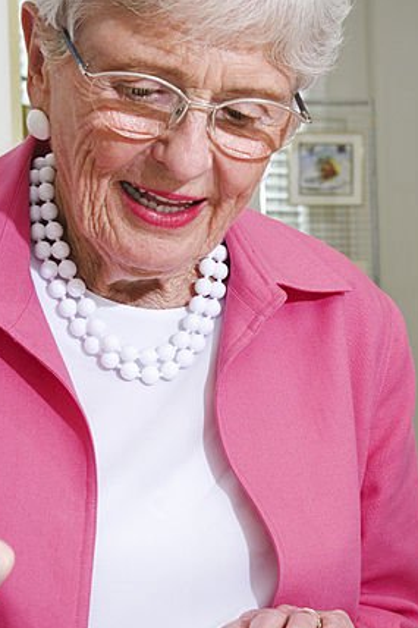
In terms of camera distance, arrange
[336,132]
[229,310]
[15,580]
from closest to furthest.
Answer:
[15,580] → [229,310] → [336,132]

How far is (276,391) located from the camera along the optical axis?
1354mm

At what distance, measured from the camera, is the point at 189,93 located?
4.08 ft

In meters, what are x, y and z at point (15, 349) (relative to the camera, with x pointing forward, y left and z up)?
(1.24, 0.16, -0.03)

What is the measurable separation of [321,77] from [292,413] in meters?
0.33

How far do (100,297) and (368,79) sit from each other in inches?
158

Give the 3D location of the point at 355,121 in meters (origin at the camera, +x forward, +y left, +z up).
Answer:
(5.23, -0.52, 0.68)

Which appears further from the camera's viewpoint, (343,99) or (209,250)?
(343,99)

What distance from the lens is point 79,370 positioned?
4.40 feet

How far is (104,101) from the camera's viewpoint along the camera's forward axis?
4.10 ft

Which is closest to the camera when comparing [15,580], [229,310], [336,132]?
[15,580]

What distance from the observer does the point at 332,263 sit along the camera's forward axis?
149cm

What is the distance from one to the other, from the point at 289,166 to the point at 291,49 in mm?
3903

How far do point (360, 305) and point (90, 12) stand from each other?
40 cm

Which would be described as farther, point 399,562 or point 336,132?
point 336,132

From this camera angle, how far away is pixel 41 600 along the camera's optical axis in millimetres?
1183

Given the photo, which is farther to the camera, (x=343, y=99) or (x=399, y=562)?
(x=343, y=99)

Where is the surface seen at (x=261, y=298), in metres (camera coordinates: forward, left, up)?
(1.39, -0.05, 0.01)

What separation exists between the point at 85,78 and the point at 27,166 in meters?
0.16

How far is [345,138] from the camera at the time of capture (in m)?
5.20

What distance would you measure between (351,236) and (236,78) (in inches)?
156

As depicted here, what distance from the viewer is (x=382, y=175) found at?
5.23 meters

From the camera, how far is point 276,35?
4.16 feet
